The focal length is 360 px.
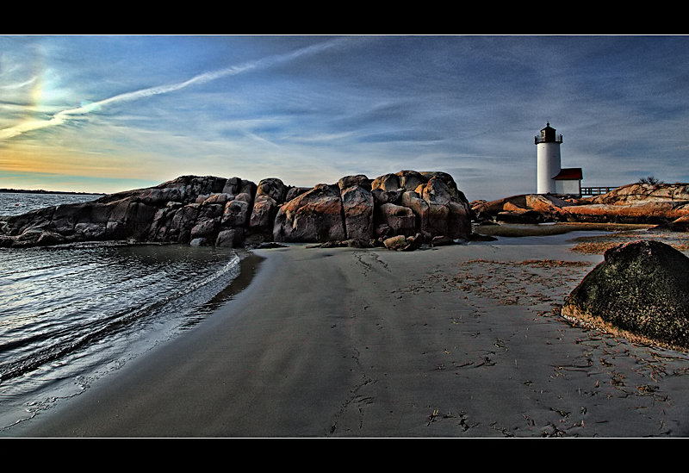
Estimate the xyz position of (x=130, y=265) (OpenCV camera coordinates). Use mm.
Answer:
(-8113, 1110, 13602)

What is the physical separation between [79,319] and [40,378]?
2.80 meters

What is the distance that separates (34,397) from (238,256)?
12375 millimetres

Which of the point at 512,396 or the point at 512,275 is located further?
the point at 512,275

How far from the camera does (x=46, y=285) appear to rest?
1012 centimetres

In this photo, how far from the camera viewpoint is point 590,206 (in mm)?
31797

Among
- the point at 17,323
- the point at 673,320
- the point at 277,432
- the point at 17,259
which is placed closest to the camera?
the point at 277,432

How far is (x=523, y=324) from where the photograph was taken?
5168mm

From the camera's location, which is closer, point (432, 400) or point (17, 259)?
point (432, 400)

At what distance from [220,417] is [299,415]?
703mm

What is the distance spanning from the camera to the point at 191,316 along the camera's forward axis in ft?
22.9

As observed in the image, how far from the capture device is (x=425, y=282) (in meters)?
8.38

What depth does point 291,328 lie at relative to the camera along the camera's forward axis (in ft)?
18.6

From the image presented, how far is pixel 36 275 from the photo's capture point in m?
11.8

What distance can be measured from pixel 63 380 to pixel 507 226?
2957 cm

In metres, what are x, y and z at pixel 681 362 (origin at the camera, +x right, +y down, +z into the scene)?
(3.51, 1.31, 3.73)

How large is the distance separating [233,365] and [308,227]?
16518 mm

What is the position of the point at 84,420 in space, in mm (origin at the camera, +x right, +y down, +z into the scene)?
(-2452, 1732, 3389)

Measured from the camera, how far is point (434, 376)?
12.2ft

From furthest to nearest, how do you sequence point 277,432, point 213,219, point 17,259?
1. point 213,219
2. point 17,259
3. point 277,432

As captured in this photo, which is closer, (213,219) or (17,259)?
(17,259)

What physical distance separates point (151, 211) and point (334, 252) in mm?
16254

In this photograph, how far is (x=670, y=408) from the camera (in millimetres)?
2891
